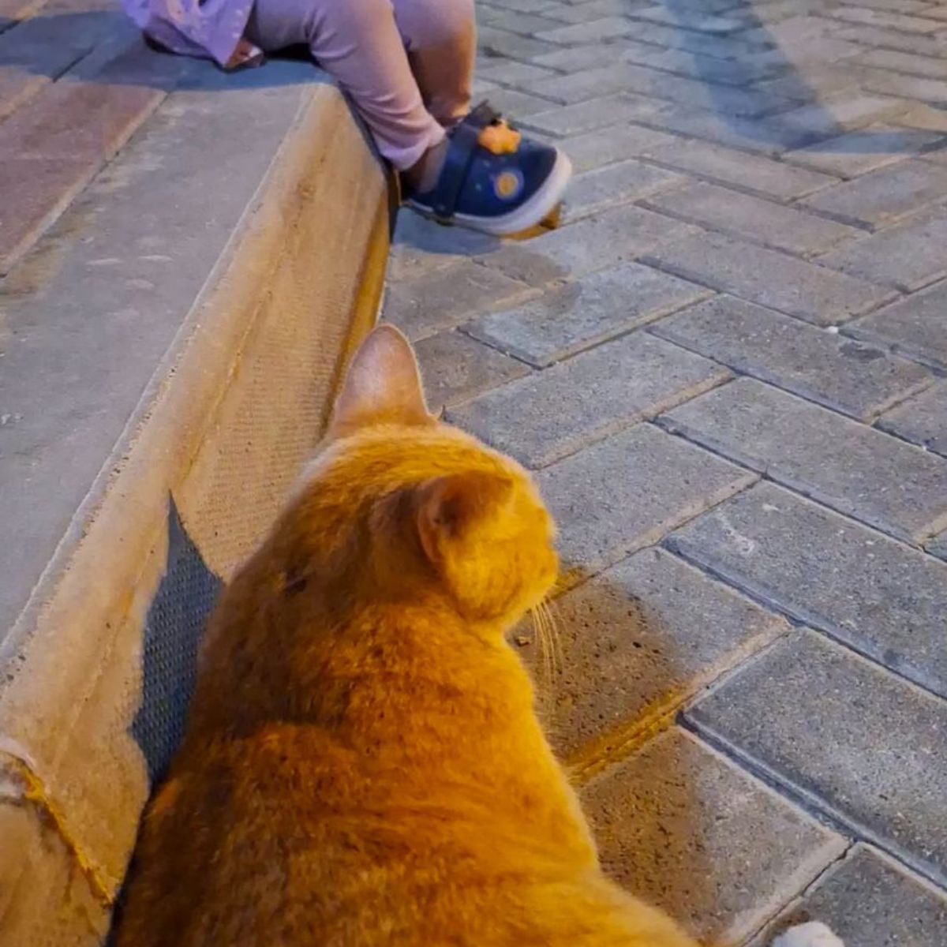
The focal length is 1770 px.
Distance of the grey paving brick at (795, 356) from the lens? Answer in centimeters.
roughly 113.1 cm
